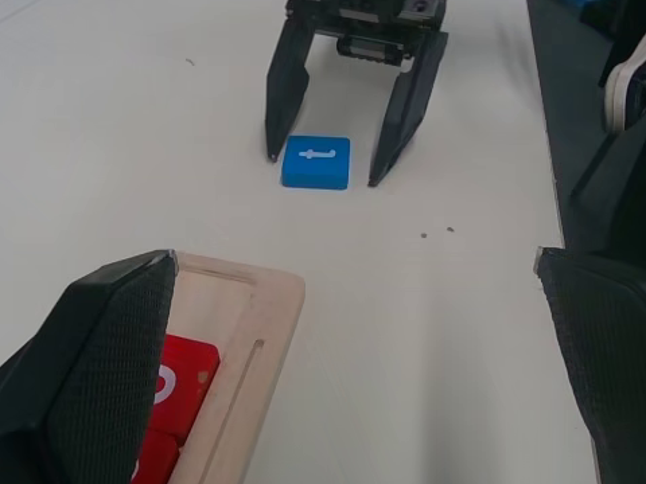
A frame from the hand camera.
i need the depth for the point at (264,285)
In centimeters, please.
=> 19.6 cm
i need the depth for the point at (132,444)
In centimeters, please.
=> 8.0 cm
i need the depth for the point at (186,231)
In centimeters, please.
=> 22.0 cm
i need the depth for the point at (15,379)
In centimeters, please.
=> 6.2 cm
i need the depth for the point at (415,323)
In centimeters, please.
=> 19.0 cm
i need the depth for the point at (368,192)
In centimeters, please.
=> 23.9 cm
